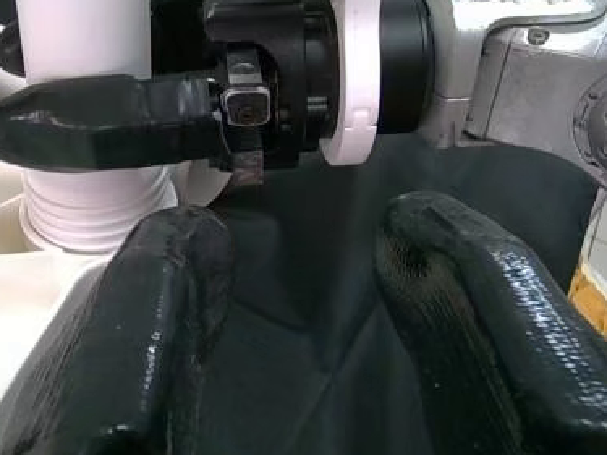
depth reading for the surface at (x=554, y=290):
7.2 cm
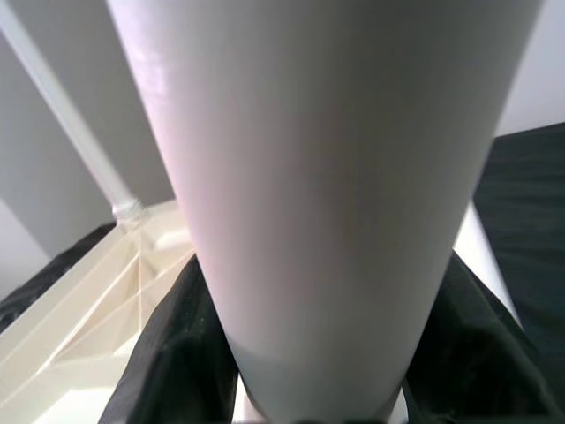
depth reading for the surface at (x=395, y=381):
6.4 cm
